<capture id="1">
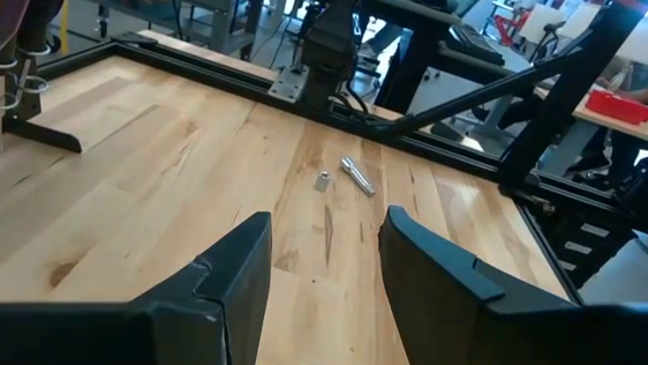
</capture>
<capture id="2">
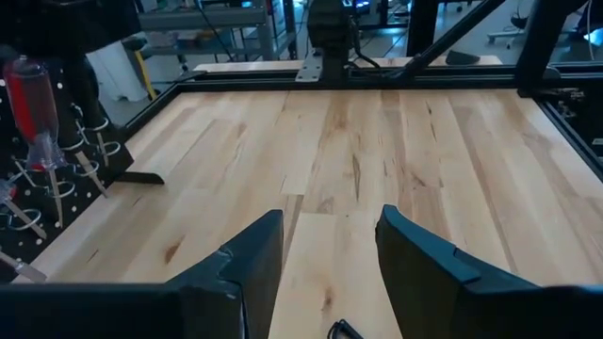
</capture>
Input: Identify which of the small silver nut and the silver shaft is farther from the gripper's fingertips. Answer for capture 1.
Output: silver shaft
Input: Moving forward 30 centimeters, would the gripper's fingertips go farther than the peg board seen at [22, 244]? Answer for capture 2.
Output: Yes
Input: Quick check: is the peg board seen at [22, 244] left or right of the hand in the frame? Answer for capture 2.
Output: left
